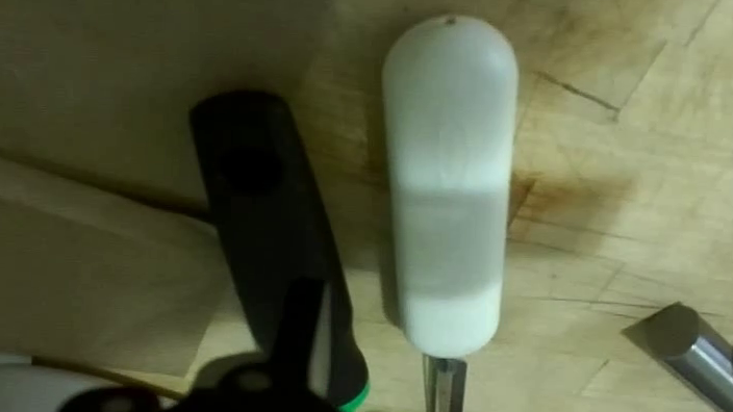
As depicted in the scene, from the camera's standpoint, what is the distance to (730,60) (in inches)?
6.89

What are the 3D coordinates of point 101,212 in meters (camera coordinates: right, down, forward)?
(-0.067, 0.002, 0.194)

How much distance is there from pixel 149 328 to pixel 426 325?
8.6cm

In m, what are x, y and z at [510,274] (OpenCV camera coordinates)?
(0.043, 0.020, 0.225)

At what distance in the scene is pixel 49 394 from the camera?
23.4cm

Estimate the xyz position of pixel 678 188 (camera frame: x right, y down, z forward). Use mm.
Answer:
(83, -5, 202)

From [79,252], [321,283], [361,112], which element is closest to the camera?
[321,283]

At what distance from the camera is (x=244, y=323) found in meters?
0.237

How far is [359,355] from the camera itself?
0.758 ft

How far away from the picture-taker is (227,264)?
21.4cm

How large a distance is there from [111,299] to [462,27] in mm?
132

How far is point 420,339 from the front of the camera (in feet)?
0.717

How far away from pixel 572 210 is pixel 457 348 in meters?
0.051

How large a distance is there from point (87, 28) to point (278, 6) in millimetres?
41

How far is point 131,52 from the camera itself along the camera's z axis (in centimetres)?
16.8

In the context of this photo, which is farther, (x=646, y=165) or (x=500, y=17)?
(x=646, y=165)

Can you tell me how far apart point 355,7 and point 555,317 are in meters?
0.126

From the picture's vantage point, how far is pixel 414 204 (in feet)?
0.599

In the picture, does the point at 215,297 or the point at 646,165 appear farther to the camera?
the point at 215,297

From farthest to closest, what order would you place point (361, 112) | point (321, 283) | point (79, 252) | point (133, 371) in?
point (133, 371), point (79, 252), point (361, 112), point (321, 283)

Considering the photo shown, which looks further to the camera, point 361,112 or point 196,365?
point 196,365

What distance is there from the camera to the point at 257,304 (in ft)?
0.665

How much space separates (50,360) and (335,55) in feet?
0.475
